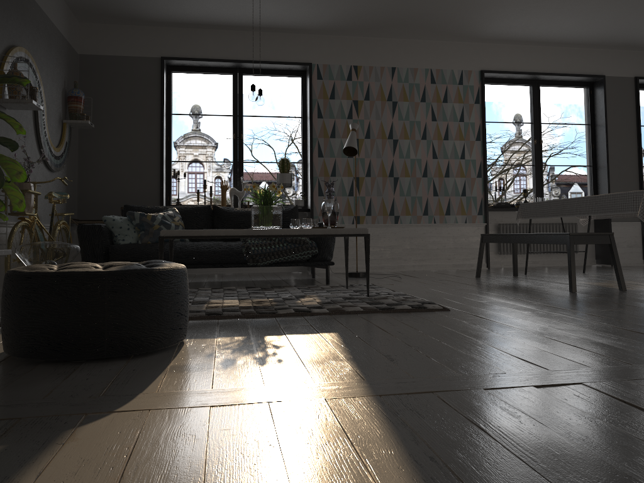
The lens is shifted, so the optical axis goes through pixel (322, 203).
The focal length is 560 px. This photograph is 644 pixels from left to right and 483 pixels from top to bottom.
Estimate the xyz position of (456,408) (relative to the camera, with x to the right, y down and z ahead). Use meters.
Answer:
(0.35, 0.54, 1.46)

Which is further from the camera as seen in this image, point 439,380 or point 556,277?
point 556,277

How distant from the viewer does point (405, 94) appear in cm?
720

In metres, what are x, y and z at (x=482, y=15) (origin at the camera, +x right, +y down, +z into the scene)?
(1.86, -2.19, 6.48)

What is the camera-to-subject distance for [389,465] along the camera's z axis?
111 cm

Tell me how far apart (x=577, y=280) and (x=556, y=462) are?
183 inches

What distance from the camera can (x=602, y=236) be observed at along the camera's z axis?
437 centimetres

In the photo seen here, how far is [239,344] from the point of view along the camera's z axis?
234 cm

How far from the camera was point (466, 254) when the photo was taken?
7.21 meters

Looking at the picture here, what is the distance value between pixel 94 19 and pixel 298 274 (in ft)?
12.5

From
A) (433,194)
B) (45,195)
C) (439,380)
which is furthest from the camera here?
(433,194)

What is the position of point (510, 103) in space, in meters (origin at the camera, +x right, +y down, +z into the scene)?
(14.01, -7.41, 41.25)

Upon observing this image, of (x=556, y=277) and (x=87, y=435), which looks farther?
(x=556, y=277)

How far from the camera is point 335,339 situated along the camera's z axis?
245cm

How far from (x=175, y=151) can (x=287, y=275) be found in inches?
1266

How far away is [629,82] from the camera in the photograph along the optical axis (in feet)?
25.5

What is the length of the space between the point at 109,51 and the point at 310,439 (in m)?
6.35

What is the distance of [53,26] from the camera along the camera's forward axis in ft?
18.3

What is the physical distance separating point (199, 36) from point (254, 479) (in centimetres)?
644

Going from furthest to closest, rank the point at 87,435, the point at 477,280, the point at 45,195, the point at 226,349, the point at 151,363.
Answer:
1. the point at 477,280
2. the point at 45,195
3. the point at 226,349
4. the point at 151,363
5. the point at 87,435

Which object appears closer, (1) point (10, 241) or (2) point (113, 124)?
(1) point (10, 241)

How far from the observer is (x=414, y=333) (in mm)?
2585

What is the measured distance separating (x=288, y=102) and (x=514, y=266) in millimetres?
33666
